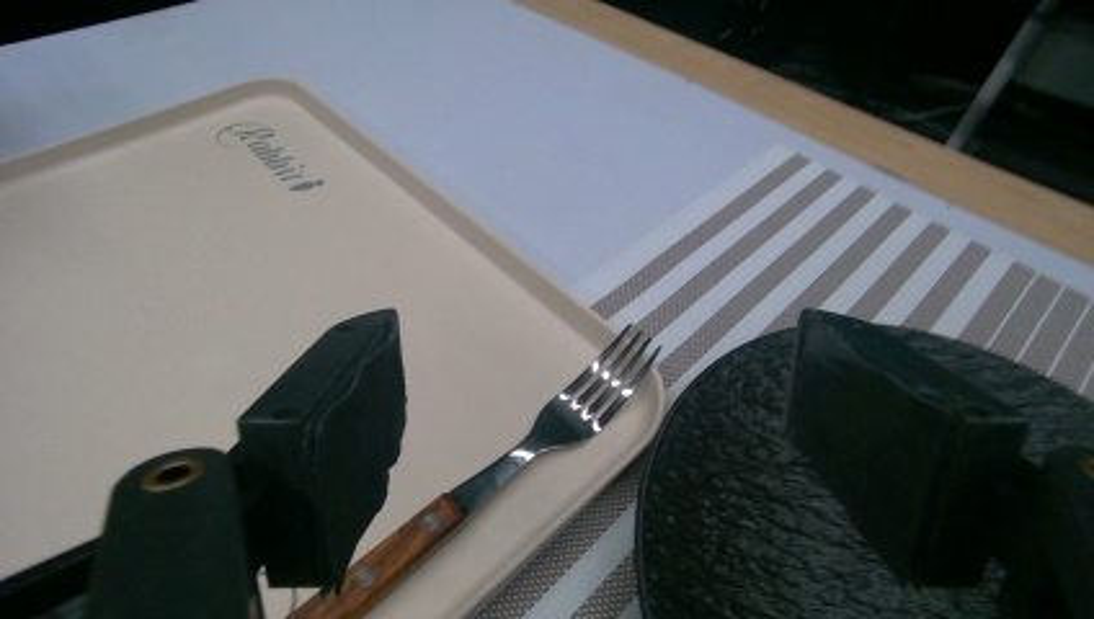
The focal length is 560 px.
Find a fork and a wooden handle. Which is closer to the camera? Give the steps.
Fork: pixel (579, 411), depth: about 23.7 cm
Wooden handle: pixel (375, 573), depth: about 19.0 cm
Comparison: 19.0 < 23.7
Closer to the camera: wooden handle
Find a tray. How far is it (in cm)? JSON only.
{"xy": [218, 225], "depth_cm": 31.3}
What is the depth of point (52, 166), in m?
0.344
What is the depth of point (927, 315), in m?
0.279
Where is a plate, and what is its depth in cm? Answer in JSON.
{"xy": [749, 548], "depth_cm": 19.1}
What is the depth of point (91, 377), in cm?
24.6
